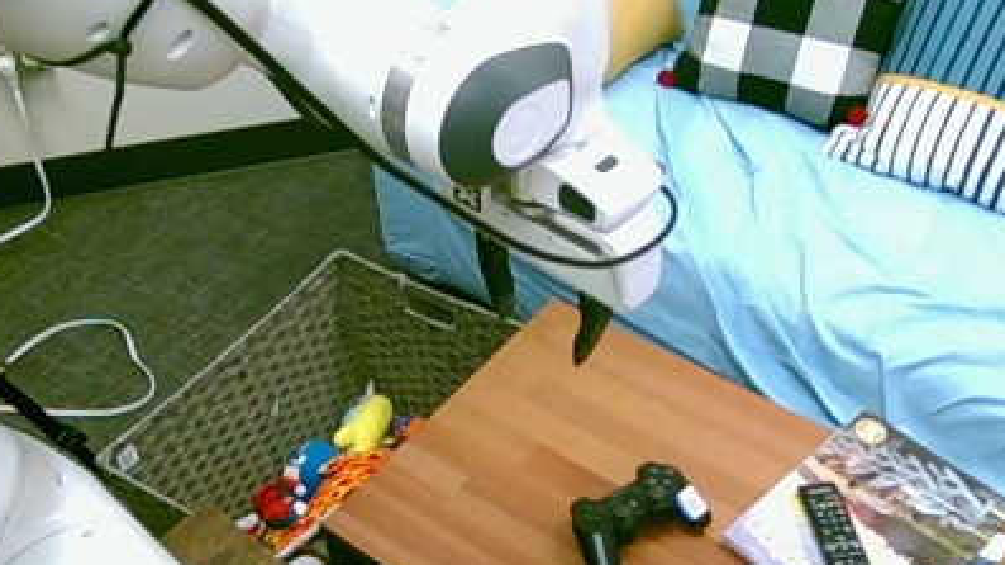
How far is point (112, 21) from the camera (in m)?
0.366
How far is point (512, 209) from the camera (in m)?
0.757
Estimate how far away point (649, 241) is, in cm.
70.4
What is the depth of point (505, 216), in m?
0.769
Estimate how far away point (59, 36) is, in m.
0.367
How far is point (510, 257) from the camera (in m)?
0.829
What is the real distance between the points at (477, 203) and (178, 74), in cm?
40.2
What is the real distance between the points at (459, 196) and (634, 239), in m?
0.173
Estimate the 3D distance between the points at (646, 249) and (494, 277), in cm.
17.6
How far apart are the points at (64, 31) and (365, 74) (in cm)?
24.1
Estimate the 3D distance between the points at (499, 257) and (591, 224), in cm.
14.4
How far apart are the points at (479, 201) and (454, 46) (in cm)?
22.0
